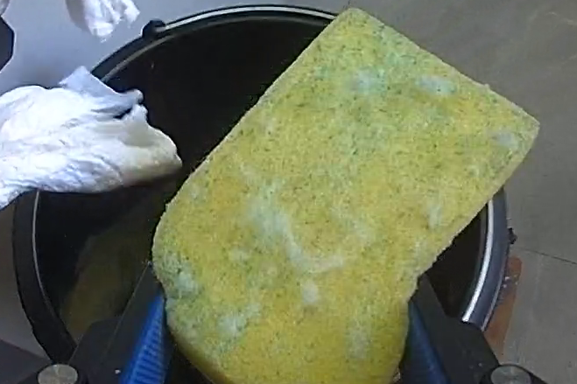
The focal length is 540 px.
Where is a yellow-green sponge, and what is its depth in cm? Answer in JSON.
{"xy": [345, 226], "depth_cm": 11.2}
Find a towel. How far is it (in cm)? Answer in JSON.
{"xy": [30, 138], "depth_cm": 15.2}
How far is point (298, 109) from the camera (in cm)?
13.1
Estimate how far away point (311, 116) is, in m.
0.130
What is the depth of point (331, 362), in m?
0.095
